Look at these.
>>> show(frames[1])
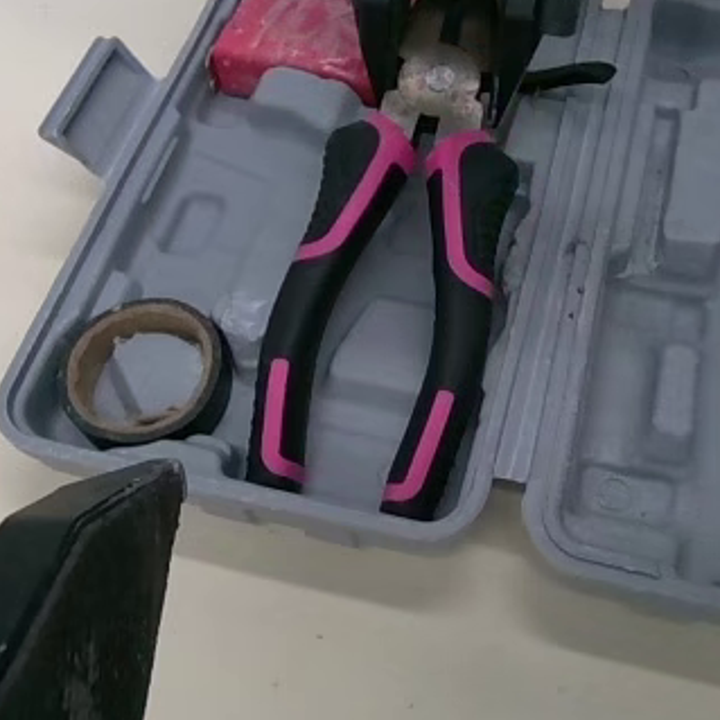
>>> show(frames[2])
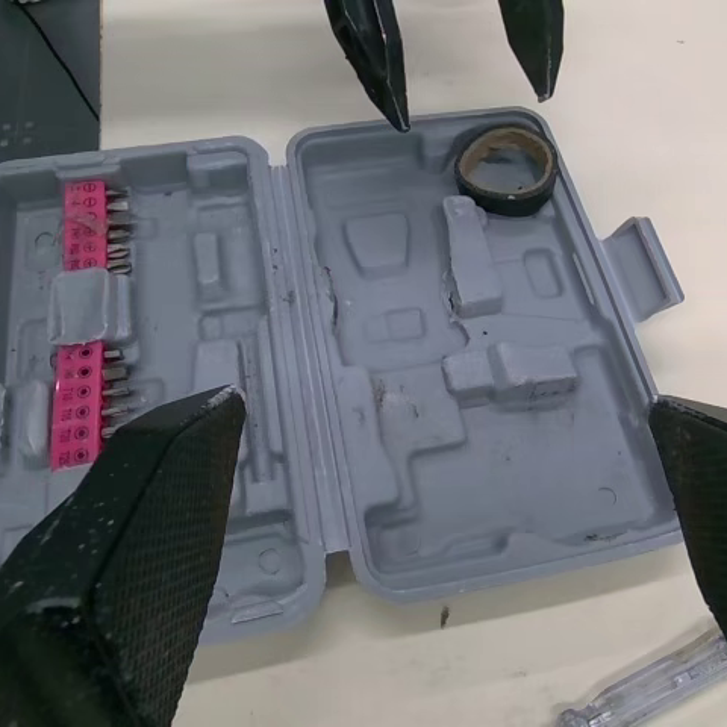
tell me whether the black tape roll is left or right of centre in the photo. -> Right
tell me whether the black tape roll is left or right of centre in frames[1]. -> Left
